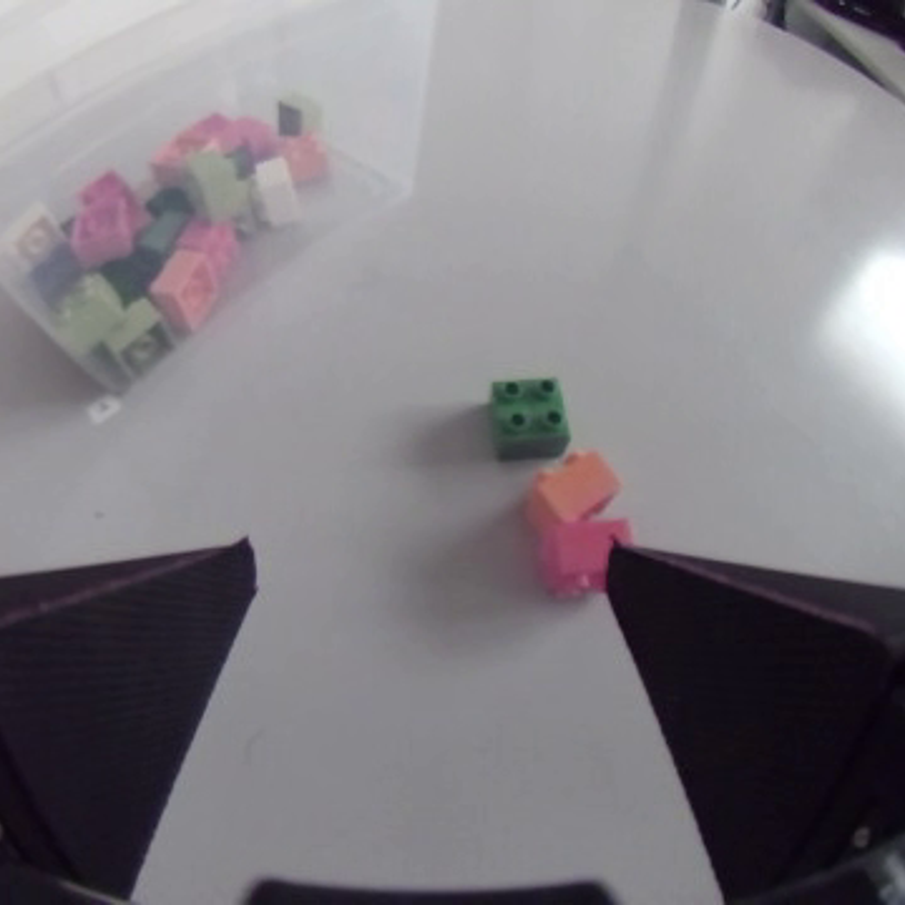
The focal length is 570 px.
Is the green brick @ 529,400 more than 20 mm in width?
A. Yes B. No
A. Yes

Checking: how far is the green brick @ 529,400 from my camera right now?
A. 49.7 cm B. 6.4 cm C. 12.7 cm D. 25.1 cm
D. 25.1 cm

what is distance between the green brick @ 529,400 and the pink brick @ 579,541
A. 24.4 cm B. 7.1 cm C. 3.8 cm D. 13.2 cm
B. 7.1 cm

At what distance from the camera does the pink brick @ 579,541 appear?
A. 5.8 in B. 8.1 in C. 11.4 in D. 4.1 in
B. 8.1 in

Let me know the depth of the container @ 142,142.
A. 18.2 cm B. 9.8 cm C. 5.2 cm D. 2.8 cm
A. 18.2 cm

